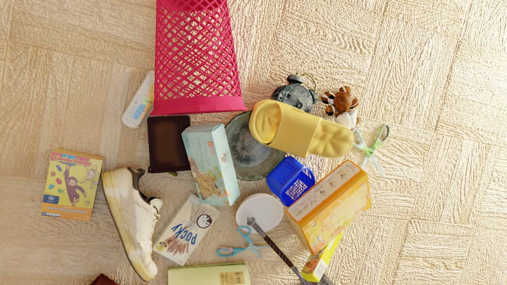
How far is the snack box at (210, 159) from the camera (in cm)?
75.5
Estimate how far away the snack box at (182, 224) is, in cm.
80.7
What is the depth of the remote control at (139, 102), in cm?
73.3
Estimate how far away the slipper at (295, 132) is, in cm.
77.4
